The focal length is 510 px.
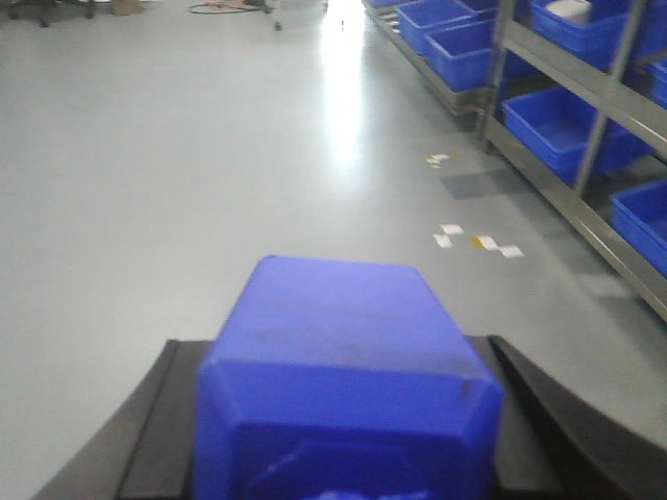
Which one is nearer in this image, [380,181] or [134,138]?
[380,181]

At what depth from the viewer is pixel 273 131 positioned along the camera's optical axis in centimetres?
246.9

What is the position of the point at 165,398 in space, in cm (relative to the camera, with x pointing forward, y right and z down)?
(8.9, -2.9, 2.9)

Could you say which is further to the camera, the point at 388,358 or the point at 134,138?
the point at 134,138

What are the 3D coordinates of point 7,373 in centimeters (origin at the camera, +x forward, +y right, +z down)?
(135.2, -85.0, 37.1)

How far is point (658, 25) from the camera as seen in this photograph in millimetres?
1423

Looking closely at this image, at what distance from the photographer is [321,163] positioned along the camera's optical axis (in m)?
2.235

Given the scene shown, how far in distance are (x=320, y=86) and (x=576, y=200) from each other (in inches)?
65.36

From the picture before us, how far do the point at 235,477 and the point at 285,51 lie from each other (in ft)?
11.632

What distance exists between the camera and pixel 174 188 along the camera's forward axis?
2075 mm

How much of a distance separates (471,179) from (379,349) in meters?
2.122

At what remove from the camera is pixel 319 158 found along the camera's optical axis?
226.0cm

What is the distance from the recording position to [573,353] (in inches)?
55.18

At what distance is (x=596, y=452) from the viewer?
7.2 centimetres

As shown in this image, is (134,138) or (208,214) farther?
(134,138)

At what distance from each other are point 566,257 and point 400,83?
1.585 m

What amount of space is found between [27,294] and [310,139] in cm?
132.5

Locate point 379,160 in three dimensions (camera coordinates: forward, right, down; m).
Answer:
(2.248, 0.203, -0.310)

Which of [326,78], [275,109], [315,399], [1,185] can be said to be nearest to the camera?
[315,399]

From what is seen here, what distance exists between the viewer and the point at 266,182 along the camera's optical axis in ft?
6.911

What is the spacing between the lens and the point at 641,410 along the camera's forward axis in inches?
49.54

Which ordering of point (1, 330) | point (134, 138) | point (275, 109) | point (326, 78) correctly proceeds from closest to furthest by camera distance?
point (1, 330), point (134, 138), point (275, 109), point (326, 78)

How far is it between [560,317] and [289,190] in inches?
42.83
